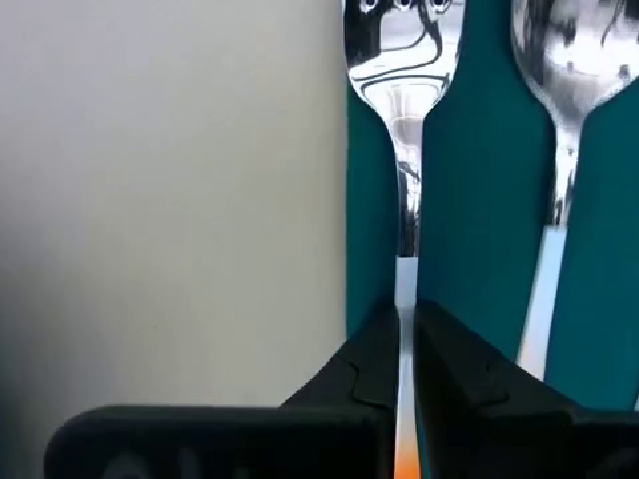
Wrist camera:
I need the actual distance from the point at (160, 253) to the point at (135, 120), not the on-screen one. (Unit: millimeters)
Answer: In the real scene, the point at (160, 253) and the point at (135, 120) are separated by 34 mm, point to point.
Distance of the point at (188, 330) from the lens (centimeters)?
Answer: The depth of the point at (188, 330) is 11.9 cm.
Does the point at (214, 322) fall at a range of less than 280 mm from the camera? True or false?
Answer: true
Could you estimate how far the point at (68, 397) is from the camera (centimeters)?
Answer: The point at (68, 397) sits 12.1 cm from the camera.
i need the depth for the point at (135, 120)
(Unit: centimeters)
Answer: The estimated depth of the point at (135, 120) from the camera is 10.9 cm.
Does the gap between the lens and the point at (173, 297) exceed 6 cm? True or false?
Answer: true
